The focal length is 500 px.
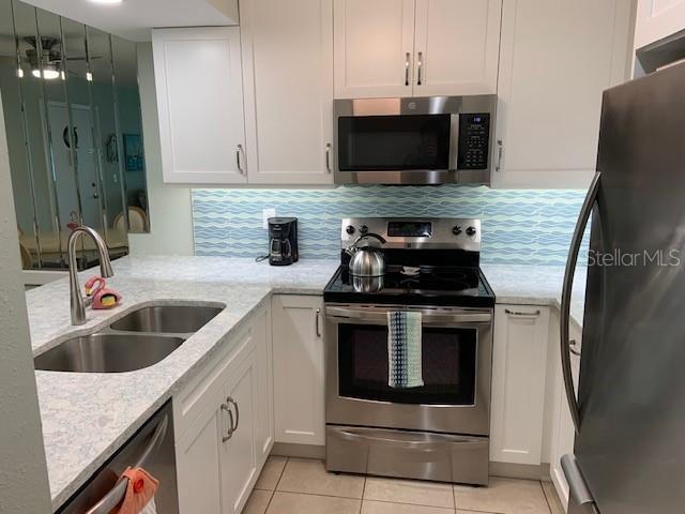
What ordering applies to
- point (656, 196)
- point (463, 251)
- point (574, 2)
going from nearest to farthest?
1. point (656, 196)
2. point (574, 2)
3. point (463, 251)

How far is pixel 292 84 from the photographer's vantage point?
2.46 meters

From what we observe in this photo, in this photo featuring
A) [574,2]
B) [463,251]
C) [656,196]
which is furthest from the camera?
[463,251]

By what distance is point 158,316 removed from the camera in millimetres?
2213

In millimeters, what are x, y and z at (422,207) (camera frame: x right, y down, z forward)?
(437, -273, 2764)

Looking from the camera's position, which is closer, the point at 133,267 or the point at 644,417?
the point at 644,417

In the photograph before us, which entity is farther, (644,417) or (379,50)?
(379,50)

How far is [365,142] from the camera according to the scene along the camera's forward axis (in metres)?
2.36

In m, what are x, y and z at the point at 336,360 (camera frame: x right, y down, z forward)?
(-0.03, 0.48, 2.35)

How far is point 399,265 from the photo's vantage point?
265 centimetres

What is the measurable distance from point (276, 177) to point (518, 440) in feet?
5.65

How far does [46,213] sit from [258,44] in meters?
1.79

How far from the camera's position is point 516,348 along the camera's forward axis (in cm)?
227

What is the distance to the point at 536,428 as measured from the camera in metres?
2.33

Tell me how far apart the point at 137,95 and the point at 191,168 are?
0.67 m

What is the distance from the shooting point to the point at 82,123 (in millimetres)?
3117

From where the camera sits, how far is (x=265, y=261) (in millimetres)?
2869

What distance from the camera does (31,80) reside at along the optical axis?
2.98 m

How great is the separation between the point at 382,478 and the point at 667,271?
1896 millimetres

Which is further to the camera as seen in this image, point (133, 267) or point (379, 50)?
point (133, 267)

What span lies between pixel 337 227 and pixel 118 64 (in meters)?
1.60

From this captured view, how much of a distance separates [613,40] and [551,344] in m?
1.36

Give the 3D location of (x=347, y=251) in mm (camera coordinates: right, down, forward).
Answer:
(25, -31, 2625)
